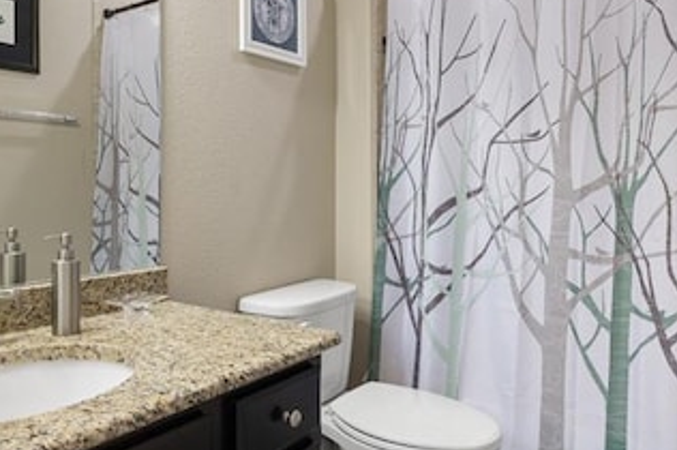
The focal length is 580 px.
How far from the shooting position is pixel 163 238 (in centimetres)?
148

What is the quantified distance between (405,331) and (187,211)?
36.7 inches

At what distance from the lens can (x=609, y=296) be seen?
1742 millimetres

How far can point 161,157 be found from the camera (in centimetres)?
145

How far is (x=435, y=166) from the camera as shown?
1.99 meters

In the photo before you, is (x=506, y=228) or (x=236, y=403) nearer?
(x=236, y=403)

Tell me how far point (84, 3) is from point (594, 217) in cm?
149

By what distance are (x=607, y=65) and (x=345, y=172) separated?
911mm

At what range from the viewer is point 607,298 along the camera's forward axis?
175cm

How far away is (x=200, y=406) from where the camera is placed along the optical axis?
0.90m

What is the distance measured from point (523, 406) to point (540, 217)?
591 millimetres

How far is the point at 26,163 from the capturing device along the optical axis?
1.19 metres

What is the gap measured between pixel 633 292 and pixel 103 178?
1.46m

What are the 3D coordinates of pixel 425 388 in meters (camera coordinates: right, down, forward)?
(0.29, 0.55, 2.06)

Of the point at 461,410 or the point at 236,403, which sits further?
the point at 461,410

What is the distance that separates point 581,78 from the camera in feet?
5.70

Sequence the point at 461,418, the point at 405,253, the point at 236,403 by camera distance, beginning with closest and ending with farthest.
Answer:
the point at 236,403 < the point at 461,418 < the point at 405,253

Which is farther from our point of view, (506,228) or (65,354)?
(506,228)

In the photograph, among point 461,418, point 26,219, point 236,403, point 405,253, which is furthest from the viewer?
point 405,253

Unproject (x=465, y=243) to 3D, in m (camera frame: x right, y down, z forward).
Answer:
(0.41, 0.05, 1.96)

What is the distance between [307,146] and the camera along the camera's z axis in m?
1.99

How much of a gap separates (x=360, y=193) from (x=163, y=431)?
1.39 meters

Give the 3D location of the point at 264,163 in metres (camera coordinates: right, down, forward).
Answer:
(-0.24, -0.20, 1.79)
